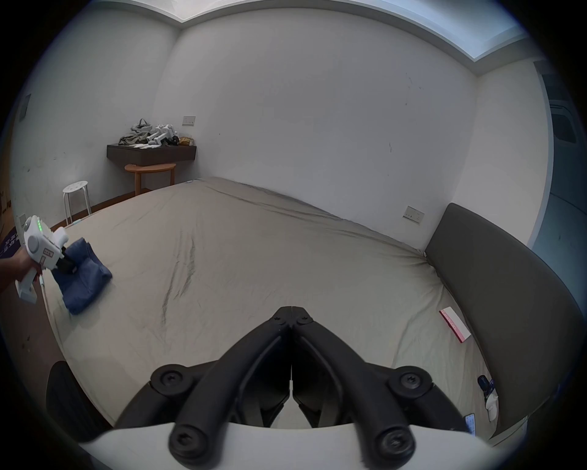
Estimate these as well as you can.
Q1. Depth reading at the spot at pixel (x=232, y=130)?
A1. approximately 124.3 cm

Q2. So how far away from us is the spot at pixel (x=174, y=192) in this picture?
A2. approximately 91.3 cm

Q3. Depth comparison between the spot at pixel (x=372, y=221) and the spot at pixel (x=345, y=330): which is farther?
A3. the spot at pixel (x=372, y=221)

Q4. Say the depth of the spot at pixel (x=240, y=320).
A4. approximately 38.7 cm

Q5. Give me the depth of the spot at pixel (x=187, y=158).
A5. approximately 131.8 cm

Q6. What's the range from the camera to the spot at pixel (x=276, y=284)?
A6. approximately 53.6 cm

